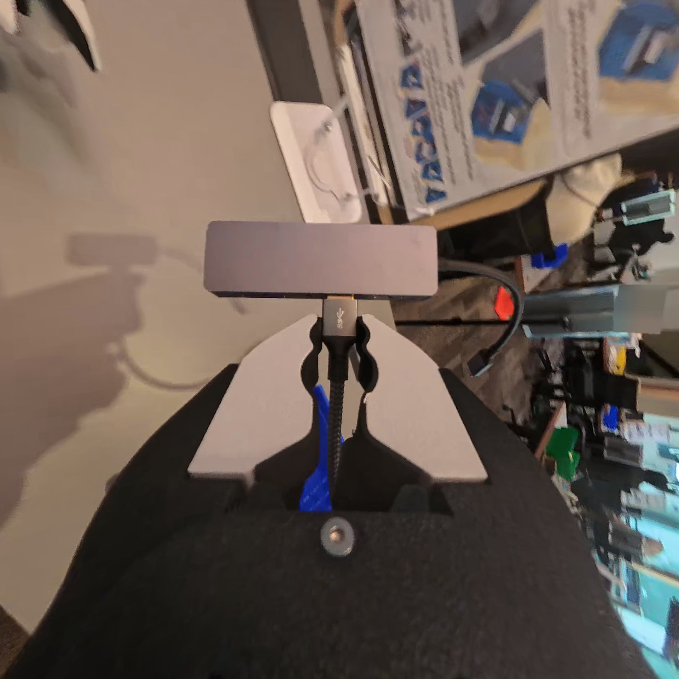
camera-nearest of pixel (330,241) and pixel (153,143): pixel (330,241)
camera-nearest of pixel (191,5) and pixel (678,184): pixel (191,5)
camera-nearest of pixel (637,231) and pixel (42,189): pixel (42,189)
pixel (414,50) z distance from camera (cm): 36.0
